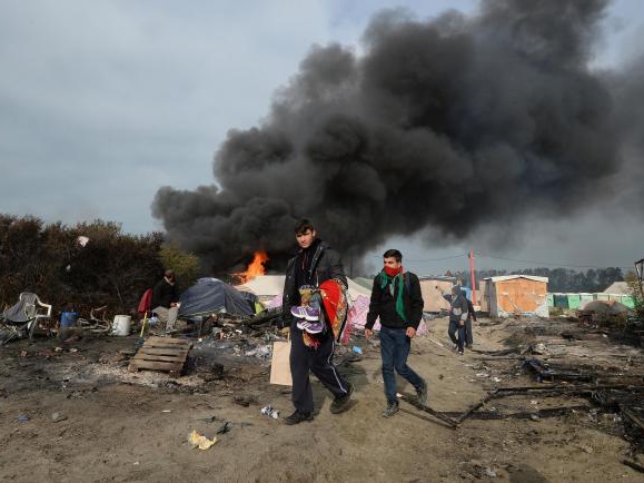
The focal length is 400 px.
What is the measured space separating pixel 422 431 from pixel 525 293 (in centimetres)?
2510

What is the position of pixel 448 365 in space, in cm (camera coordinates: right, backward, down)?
(259, -820, 254)

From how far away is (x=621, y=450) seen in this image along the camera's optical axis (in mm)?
3435

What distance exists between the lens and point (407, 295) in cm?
429

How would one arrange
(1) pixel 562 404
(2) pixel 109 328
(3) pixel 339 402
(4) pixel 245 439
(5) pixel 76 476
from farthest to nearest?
(2) pixel 109 328, (1) pixel 562 404, (3) pixel 339 402, (4) pixel 245 439, (5) pixel 76 476

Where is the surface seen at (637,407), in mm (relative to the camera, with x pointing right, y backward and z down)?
(3470, -4418, 1831)

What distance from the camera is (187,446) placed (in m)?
3.16

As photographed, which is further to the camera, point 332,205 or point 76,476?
point 332,205

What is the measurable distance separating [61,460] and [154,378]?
2.67 metres

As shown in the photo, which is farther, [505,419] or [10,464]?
[505,419]

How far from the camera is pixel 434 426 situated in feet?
13.1

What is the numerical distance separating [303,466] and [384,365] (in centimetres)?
164

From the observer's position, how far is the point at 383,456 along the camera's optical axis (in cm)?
322

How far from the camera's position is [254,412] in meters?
4.12

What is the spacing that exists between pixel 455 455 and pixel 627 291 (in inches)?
615

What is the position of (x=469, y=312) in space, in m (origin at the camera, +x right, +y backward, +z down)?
(3.93, -10.67, 1.89)

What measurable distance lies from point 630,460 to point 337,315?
8.64 ft

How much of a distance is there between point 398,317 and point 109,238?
1159cm

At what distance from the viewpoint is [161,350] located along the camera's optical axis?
5989mm

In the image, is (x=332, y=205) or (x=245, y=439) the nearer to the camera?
(x=245, y=439)

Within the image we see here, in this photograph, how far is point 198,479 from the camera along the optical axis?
267 cm

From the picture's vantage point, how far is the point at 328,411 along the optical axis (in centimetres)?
416

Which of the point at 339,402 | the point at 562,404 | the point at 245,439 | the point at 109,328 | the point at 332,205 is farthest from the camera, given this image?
the point at 332,205
